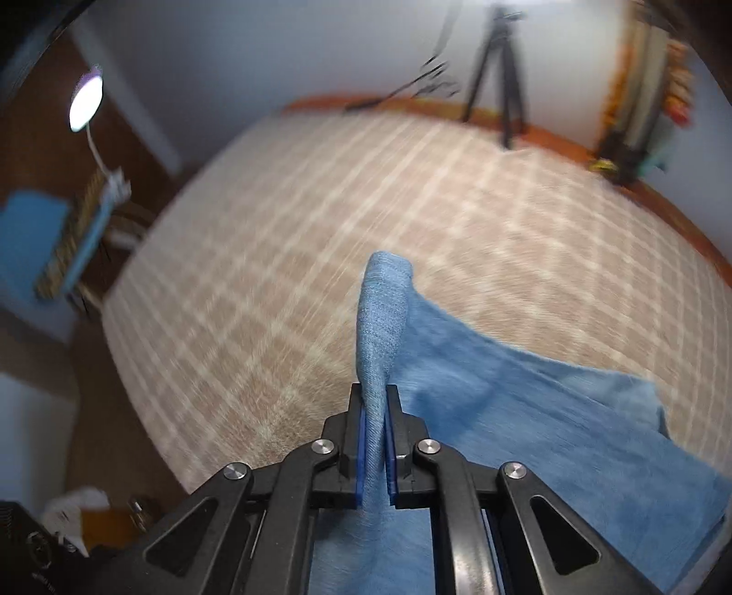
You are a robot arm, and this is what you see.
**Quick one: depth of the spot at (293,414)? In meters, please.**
Somewhere near 0.21 meters.

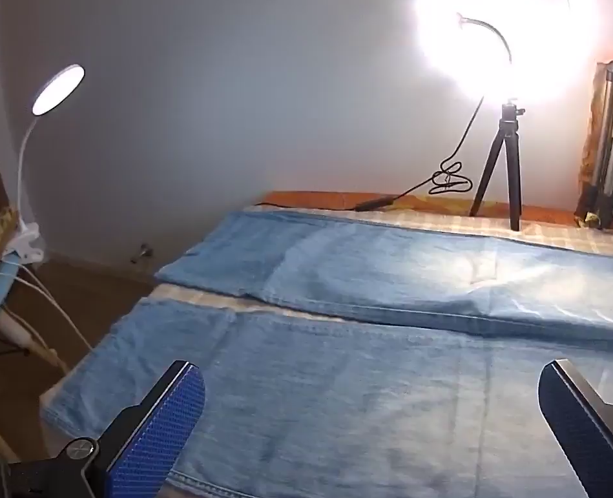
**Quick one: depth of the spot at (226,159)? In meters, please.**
Somewhere near 0.86 meters.

